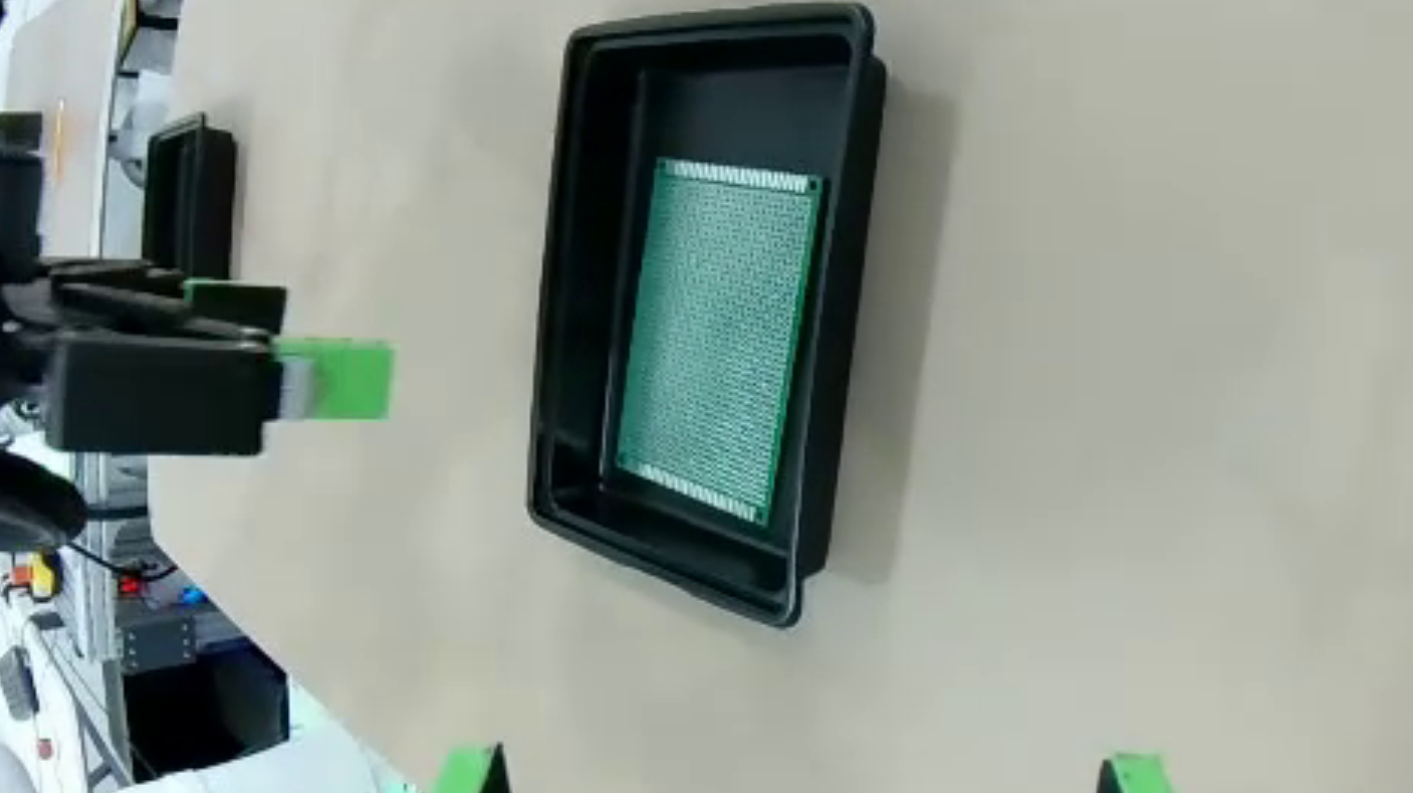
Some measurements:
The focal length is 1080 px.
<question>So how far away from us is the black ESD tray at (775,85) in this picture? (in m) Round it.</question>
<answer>Looks like 0.35 metres.</answer>
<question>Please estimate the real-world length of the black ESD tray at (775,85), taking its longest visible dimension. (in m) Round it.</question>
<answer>0.19 metres or so.</answer>
